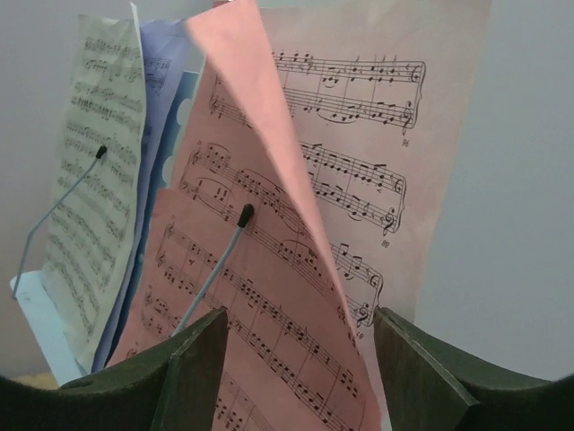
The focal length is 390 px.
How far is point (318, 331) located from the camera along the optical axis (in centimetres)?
18.0

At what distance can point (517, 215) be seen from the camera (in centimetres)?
45.2

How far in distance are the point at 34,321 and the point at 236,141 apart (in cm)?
30.0

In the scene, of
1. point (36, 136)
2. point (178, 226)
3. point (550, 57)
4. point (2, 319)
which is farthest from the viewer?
point (2, 319)

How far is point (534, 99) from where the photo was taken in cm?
43.7

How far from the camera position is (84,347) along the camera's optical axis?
1.094 feet

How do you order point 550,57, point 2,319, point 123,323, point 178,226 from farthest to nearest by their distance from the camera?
point 2,319 > point 550,57 > point 123,323 > point 178,226

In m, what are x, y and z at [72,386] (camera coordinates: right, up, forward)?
(-0.037, -0.029, 0.068)

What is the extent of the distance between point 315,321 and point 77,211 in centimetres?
31.6

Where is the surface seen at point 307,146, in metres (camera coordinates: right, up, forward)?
(0.010, 0.033, 0.190)

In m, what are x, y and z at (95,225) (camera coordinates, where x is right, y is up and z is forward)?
(-0.175, -0.010, 0.364)

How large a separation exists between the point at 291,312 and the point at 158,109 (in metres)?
0.189

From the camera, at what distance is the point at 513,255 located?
0.456 metres

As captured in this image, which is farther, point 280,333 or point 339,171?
point 280,333

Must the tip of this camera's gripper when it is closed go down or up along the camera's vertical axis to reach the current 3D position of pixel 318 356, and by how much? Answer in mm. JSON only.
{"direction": "down", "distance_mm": 28}

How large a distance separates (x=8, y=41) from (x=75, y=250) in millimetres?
499

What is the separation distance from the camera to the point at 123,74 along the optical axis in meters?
0.358

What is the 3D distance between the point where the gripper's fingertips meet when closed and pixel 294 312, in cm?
4.6

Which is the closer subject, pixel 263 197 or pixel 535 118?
pixel 263 197

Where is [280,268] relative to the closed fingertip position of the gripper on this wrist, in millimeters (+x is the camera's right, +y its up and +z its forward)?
(-8, 10, 54)

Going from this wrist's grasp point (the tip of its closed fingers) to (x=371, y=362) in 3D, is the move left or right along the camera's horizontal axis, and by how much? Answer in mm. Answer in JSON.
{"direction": "right", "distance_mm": 30}

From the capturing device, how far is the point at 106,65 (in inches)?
14.96

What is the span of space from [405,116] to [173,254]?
179 mm

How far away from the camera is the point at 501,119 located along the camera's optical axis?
46.3cm

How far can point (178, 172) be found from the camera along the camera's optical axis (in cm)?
26.8

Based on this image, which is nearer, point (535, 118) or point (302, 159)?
point (302, 159)

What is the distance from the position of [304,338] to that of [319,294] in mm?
23
